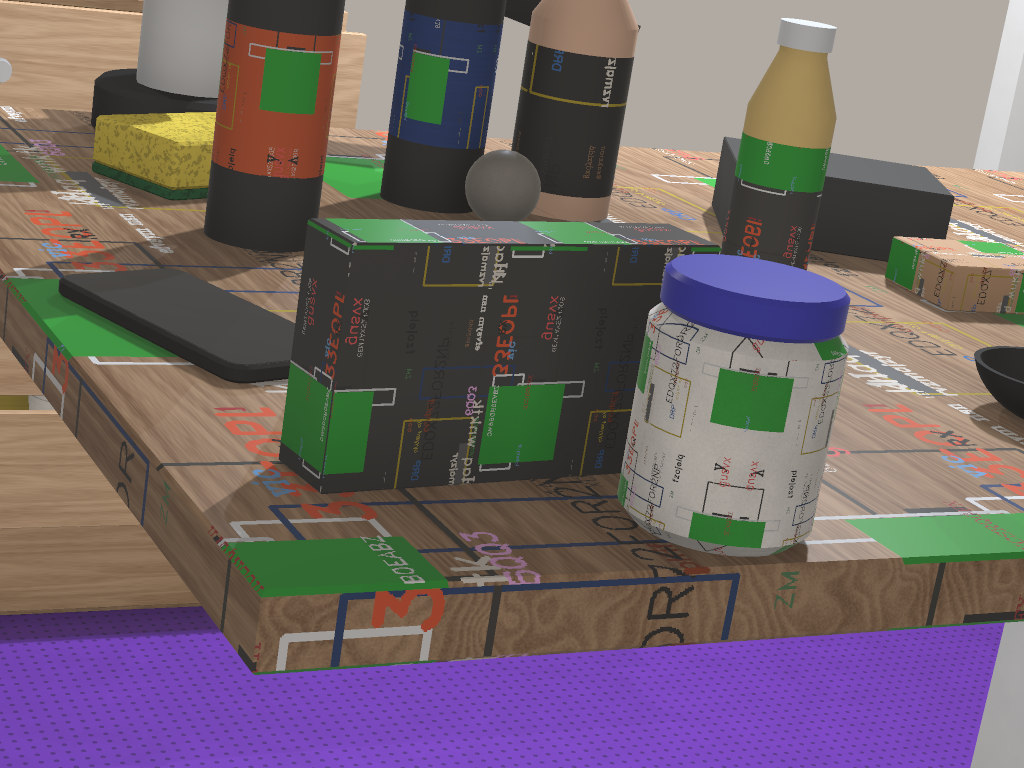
Comparing the box @ (x=469, y=349) and the bottle @ (x=784, y=150), the smaller distance from the camera belongs to the box.
Taking pixel (x=425, y=537) as the reference, the phone @ (x=190, y=320) is farther away by 185 millimeters.
Between pixel (x=726, y=229) and pixel (x=365, y=599), the one that lies farther from the camera is pixel (x=726, y=229).
Comparing how far the ball @ (x=502, y=186) and pixel (x=190, y=766) are from the camera, the farther is pixel (x=190, y=766).
The depth of pixel (x=449, y=42) minus the depth of pixel (x=315, y=14) comes out to 159 millimeters.
The distance separating the ball @ (x=502, y=186) and the bottle @ (x=784, y=150) is roughly 188 millimeters.
The phone @ (x=190, y=320) and the box @ (x=469, y=349) are 193 millimeters apart.
Pixel (x=1021, y=128) sits 3092 millimeters from the camera.
